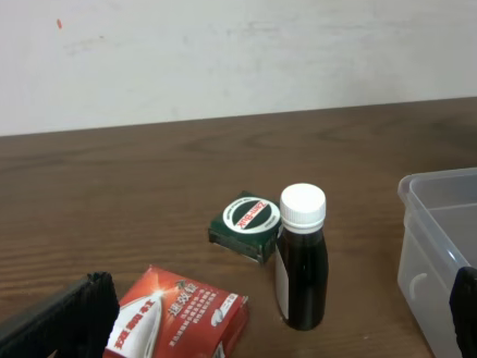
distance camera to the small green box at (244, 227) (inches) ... 13
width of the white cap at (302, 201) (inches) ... 1
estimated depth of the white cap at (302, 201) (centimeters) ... 23
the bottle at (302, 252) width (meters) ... 0.04
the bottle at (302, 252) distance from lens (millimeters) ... 235
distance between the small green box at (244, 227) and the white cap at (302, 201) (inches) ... 5
